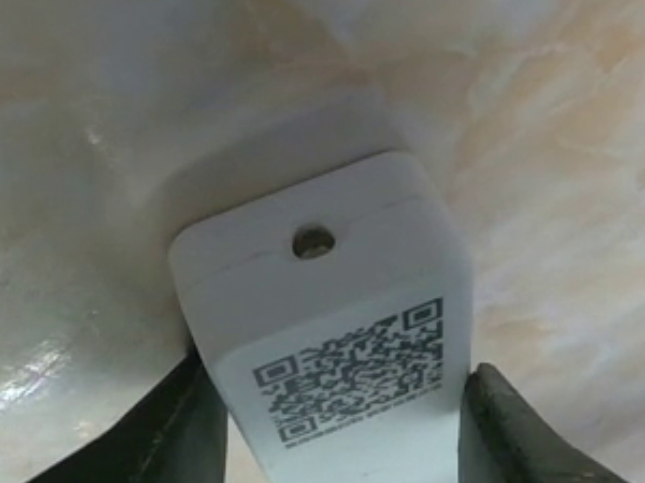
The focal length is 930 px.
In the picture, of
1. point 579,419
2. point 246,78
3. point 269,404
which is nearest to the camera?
point 246,78

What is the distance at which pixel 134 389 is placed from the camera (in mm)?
147

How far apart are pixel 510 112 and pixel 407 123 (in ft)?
0.05

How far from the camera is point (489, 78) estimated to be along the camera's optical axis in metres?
0.12

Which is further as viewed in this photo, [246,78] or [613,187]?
[613,187]

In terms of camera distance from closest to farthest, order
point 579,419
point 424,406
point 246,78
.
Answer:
point 246,78 → point 424,406 → point 579,419

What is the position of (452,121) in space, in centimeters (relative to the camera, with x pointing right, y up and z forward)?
(1.7, 1.6, 12.1)

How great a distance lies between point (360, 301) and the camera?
109mm

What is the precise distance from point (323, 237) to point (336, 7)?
30mm

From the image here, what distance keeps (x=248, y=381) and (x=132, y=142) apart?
3.3 cm

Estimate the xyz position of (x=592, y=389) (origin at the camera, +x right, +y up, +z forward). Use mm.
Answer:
(71, -39, 243)

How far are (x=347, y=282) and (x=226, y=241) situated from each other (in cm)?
1.6

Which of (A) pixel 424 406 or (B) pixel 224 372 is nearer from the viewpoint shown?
(B) pixel 224 372

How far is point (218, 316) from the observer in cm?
11.0

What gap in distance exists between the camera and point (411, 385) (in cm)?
13.4

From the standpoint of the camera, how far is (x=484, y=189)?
138 millimetres

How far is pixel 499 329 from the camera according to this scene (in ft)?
0.61

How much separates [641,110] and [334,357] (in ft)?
0.20

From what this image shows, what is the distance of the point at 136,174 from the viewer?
0.11 metres

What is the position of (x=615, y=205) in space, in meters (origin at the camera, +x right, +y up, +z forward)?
(0.051, 0.006, 0.159)

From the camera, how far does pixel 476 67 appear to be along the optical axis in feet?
0.37

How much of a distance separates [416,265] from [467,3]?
0.03m
